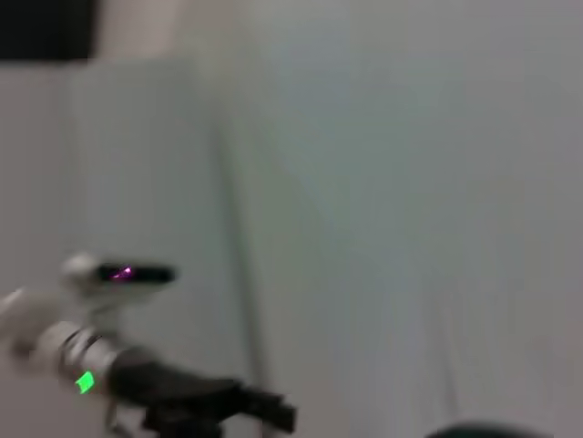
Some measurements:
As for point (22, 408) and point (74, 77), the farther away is point (74, 77).
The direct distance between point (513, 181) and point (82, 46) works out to three hundred eighteen centimetres.
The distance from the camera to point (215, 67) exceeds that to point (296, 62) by thirty-seven centimetres.
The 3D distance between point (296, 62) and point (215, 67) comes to forty-three centimetres.
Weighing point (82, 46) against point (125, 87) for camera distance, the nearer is point (125, 87).
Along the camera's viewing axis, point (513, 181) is fifty-five centimetres out.
